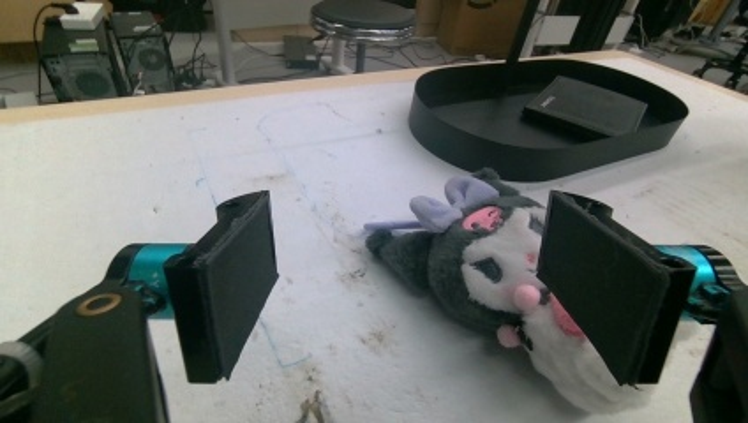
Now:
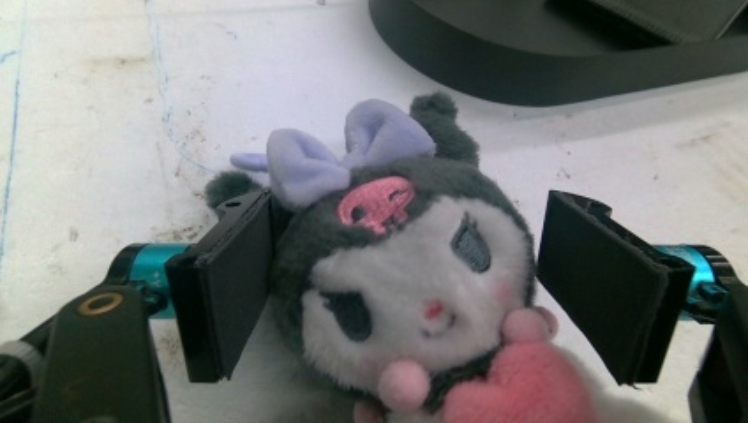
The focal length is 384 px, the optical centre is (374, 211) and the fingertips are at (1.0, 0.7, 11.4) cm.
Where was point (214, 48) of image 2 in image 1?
[325, 165]
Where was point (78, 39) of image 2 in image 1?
[237, 167]
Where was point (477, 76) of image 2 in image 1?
[499, 166]
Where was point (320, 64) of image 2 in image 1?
[395, 169]
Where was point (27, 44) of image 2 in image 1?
[208, 173]
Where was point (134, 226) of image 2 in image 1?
[324, 272]
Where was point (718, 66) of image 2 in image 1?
[641, 147]
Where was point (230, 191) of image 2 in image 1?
[383, 239]
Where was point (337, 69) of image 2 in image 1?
[407, 171]
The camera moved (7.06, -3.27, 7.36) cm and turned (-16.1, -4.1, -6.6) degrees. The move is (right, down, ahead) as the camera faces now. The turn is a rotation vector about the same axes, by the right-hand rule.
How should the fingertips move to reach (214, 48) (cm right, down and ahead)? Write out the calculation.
Match in image 1: (325, 165)
Lens distortion: small
With the camera's turn undone = (325, 165) rotated by (16.1, 4.1, 6.6) degrees = (363, 45)
Shift in x = 363 − 214 = 149 px
Pixels from centre = 363 − 374 = -11 px
Depth = (focal length × move right − pixels from centre × move ahead) / shift = (384 × 7.06 − (-11) × 7.36) / 149 = (2711.04 − (-80.96)) / 149 = 2792 / 149 = 18.7 cm
Right of the camera = (x − centre x) × depth / focal length = (214 − 374) × 18.7 / 384 = -7.8 cm
Down from the camera = (y − centre y) × depth / focal length = (48 − 211) × 18.7 / 384 = -7.9 cm
From the fingertips = (right, down, depth) − fingertips = (-7.8, -7.9, 18.7) − (1.0, 0.7, 11.4) = (-8.8, -8.6, 7.3) cm
If I closed now, would that point be between the fingertips? no
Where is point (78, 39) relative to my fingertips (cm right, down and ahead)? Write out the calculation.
Match in image 1: (237, 167)
Lens distortion: small
With the camera's turn undone = (237, 167) rotated by (16.1, 4.1, 6.6) degrees = (270, 38)
Shift in x = 270 − 78 = 192 px
Pixels from centre = 270 − 374 = -104 px
Depth = (focal length × move right − pixels from centre × move ahead) / shift = (384 × 7.06 − (-104) × 7.36) / 192 = (2711.04 − (-765.44)) / 192 = 3476.48 / 192 = 18.1 cm
Right of the camera ≈ -14.1 cm
Down from the camera ≈ -8.2 cm
From the fingertips = (right, down, depth) − fingertips = (-14.1, -8.2, 18.1) − (1.0, 0.7, 11.4) = (-15.1, -8.9, 6.7) cm
If I closed now, would that point be between the fingertips? no
